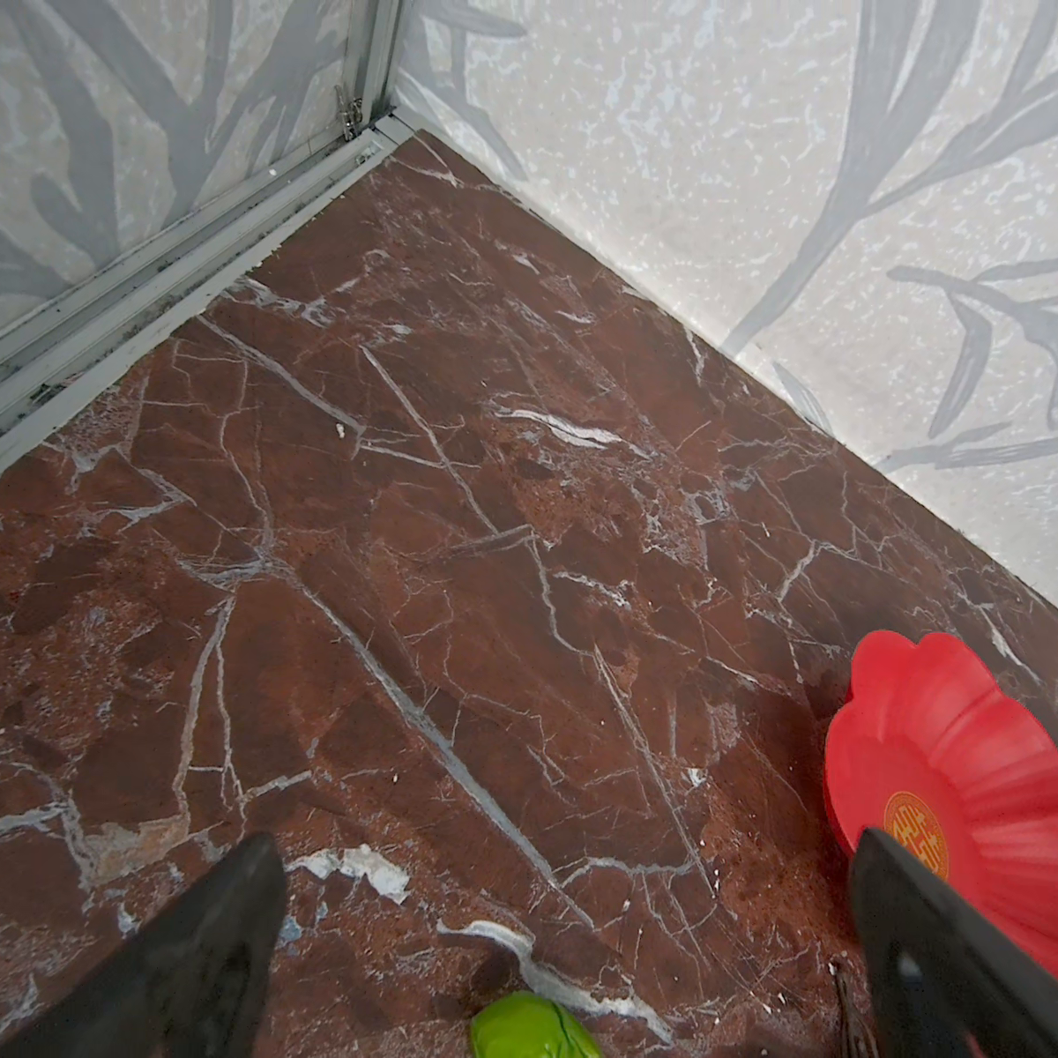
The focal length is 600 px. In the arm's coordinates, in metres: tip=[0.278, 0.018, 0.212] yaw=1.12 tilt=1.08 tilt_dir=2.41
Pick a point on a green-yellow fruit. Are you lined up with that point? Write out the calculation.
Green-yellow fruit: pixel (536, 1016)
Spot straight below the gripper: (339, 903)
Offset right in the picture ≈ 0.078 m
Offset up in the picture ≈ -0.037 m
Picture right, in the arm's axes = (cos(yaw), sin(yaw)) = (cos(1.12), sin(1.12)) = (0.436, 0.900)
Picture up, in the arm's axes = (-sin(yaw), cos(yaw)) = (-0.900, 0.436)
Move = offset right × picture right + offset up × picture up = 0.078 × (0.436, 0.900) + (-0.037) × (-0.900, 0.436) = (0.067, 0.054) m
Target = tip + move = (0.278, 0.018) + (0.067, 0.054) = (0.345, 0.072) m
Distance to move = √(0.067² + 0.054²) = 0.086 m
Lined up (within 0.02 m)? 0.086 ≥ 0.02, so no
